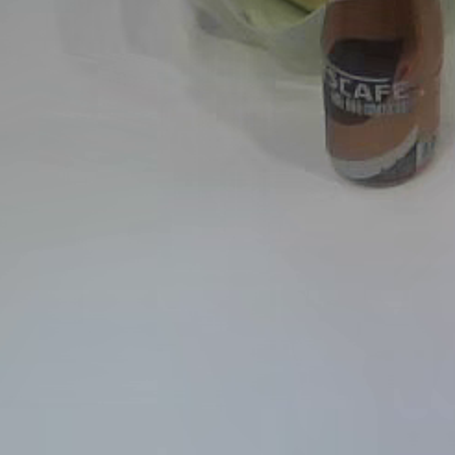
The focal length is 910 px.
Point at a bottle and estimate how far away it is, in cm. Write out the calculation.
Pixel: (383, 26)
Opposite edges: (324, 60), (441, 60)
Apparent span = 441 - 324 = 117 px
Real span: about 5.3 cm
Distance from the camera = focal length * real span / apparent span = 910 * 5.3 / 117 = 41.2 cm
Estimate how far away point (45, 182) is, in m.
0.495
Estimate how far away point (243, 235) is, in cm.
45.7
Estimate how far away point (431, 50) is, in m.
0.414
